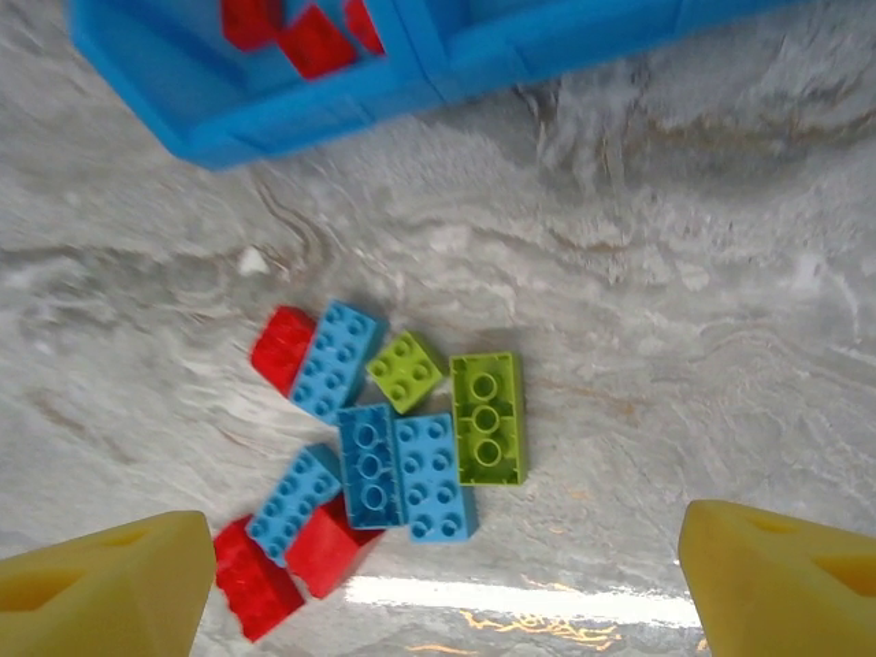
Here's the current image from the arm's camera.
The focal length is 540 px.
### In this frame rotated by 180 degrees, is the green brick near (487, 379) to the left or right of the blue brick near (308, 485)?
left

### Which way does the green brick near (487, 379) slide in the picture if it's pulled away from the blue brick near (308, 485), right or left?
right

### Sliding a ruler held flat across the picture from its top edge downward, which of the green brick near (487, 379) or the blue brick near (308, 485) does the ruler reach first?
the green brick

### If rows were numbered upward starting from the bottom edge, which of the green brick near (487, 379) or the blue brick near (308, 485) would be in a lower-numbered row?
the blue brick

